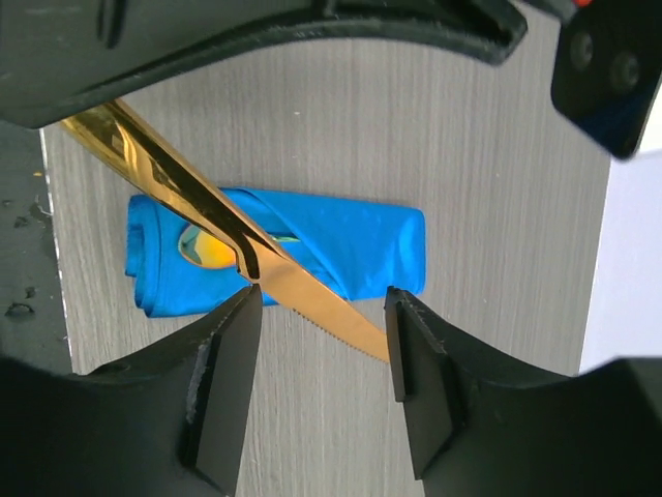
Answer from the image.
* **true distance pixel 423,414 to the narrow case at 352,234:** 26.2 centimeters
* **extra camera distance the narrow case at 352,234 compared to pixel 577,69:** 23.9 centimeters
* **pixel 423,414 camera range:** 10.1 centimeters
* **range to pixel 190,157:** 29.2 centimeters
* **camera depth of pixel 640,320:** 59.7 centimeters
